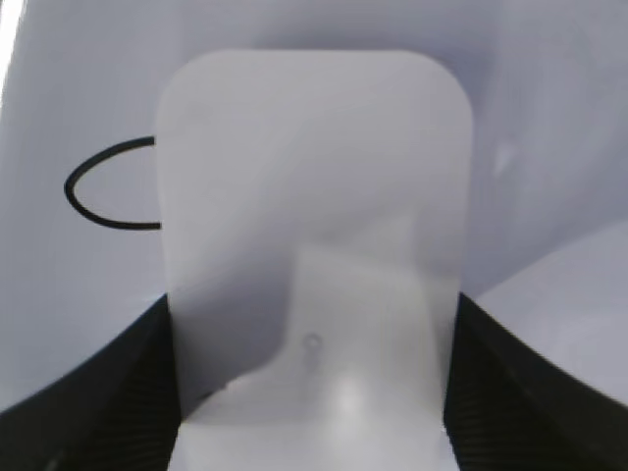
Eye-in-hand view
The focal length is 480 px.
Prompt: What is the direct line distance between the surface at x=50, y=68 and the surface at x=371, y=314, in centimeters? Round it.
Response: Roughly 10 cm.

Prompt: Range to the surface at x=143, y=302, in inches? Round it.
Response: Roughly 6 in.

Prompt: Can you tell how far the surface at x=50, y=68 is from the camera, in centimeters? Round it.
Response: Roughly 13 cm.

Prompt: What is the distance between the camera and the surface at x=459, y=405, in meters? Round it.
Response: Roughly 0.10 m.

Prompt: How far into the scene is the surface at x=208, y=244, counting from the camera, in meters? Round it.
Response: Roughly 0.10 m.

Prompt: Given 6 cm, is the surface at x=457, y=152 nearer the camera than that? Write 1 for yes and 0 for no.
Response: 0

